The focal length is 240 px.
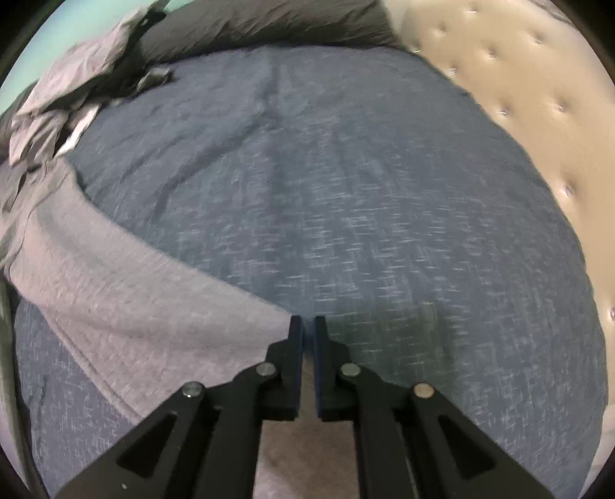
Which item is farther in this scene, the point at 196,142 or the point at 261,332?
the point at 196,142

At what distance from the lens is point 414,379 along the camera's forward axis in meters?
0.122

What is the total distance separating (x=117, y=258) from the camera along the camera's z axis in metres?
0.155

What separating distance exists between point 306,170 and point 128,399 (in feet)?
0.755

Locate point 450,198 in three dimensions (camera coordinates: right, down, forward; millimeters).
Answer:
(132, -60, 183)

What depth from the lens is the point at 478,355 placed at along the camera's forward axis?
0.121m

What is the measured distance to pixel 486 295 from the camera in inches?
5.50

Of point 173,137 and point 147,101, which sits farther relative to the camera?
point 147,101

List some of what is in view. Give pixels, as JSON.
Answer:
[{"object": "cream tufted headboard", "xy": [518, 77]}]

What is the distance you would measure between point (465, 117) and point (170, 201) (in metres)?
0.412

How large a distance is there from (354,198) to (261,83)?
0.279 metres

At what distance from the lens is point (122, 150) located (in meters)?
0.227

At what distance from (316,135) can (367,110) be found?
9.1 cm

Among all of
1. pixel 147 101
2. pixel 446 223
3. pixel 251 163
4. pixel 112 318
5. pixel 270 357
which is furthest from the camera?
pixel 147 101

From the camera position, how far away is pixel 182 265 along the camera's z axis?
154 millimetres

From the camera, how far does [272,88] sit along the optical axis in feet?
0.916

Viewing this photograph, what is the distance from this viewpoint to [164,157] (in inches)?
8.32

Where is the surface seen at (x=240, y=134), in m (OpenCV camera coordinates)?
(-0.072, -0.141, 0.223)
